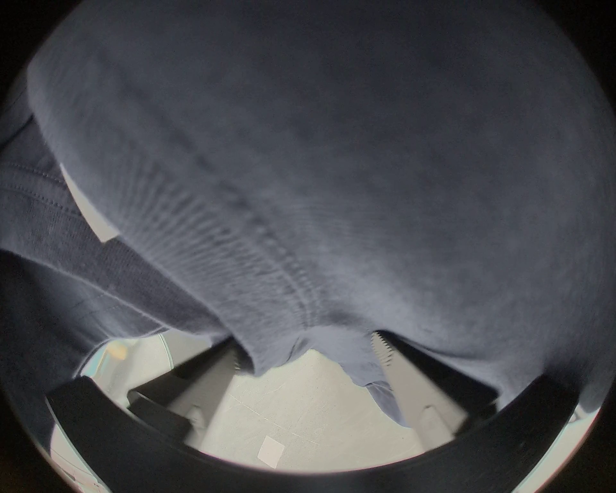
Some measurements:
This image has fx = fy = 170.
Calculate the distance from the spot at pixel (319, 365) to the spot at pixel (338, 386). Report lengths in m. 0.083m
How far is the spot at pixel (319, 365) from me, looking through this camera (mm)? 392mm
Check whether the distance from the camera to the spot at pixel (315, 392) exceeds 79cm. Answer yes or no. no
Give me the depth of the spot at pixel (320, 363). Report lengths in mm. 395mm
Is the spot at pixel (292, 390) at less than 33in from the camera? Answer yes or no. yes
